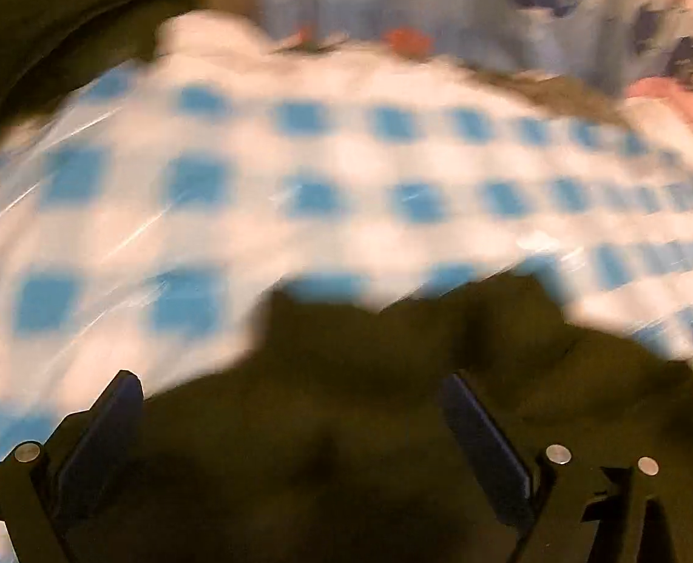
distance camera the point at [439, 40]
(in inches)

Estimated at 26.7 in.

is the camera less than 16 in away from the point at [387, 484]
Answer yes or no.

yes

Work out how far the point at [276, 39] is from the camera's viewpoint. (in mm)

Roughly 582 mm.

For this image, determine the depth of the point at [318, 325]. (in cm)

Maybe 22.1 cm.

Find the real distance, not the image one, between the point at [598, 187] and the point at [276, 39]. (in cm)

Roughly 60.1 cm.

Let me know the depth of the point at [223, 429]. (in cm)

The point at [223, 429] sits about 17.7 cm away.

